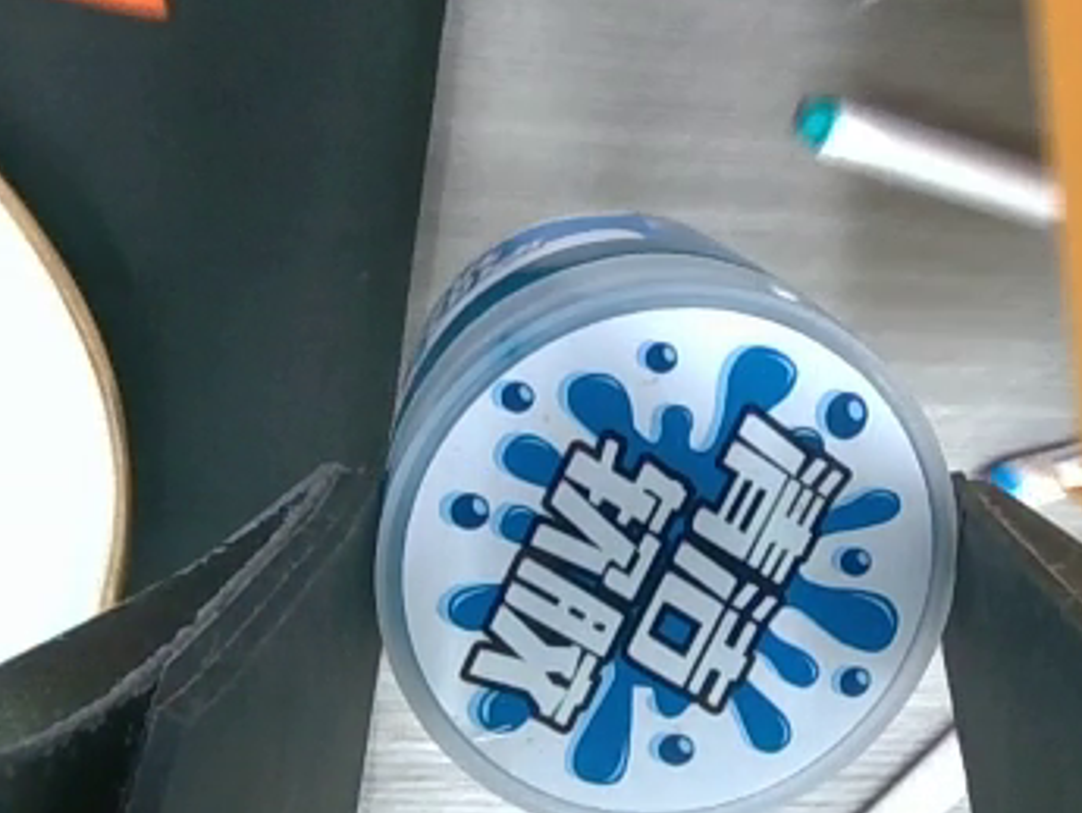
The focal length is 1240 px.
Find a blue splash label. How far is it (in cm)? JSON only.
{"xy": [672, 538], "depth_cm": 13.1}
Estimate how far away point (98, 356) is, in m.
0.265
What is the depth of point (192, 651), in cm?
8.9
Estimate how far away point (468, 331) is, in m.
0.139
